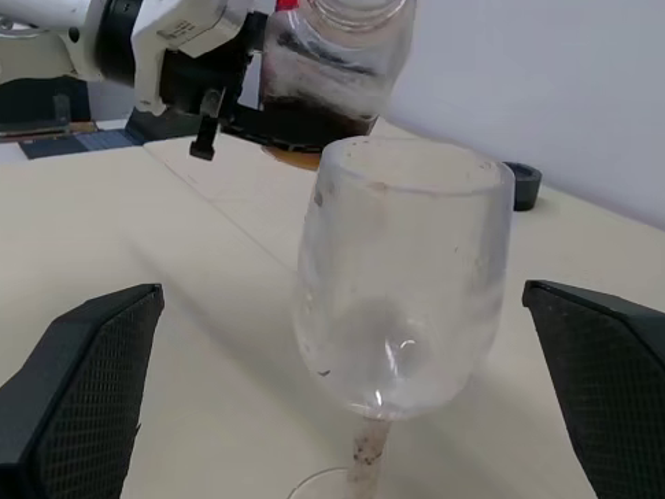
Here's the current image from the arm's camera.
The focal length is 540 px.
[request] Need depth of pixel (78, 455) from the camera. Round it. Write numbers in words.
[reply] six centimetres
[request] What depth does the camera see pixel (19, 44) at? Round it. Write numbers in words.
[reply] twenty-five centimetres
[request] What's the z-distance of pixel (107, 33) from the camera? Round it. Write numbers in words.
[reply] twenty-five centimetres
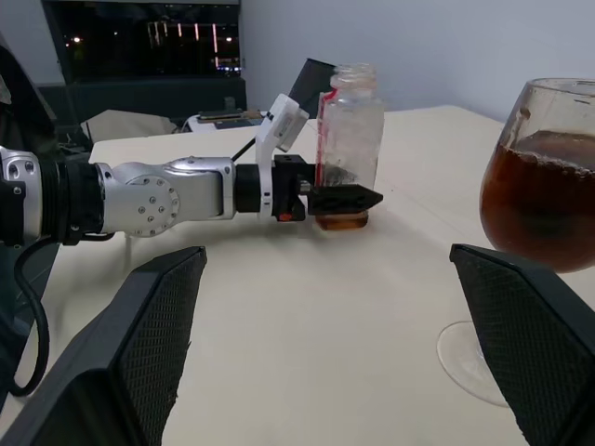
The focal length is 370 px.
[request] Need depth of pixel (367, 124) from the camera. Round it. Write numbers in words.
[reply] thirty-four centimetres
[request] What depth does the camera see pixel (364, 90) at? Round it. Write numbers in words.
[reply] thirty-two centimetres
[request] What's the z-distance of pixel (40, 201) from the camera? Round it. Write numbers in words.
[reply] twenty-six centimetres
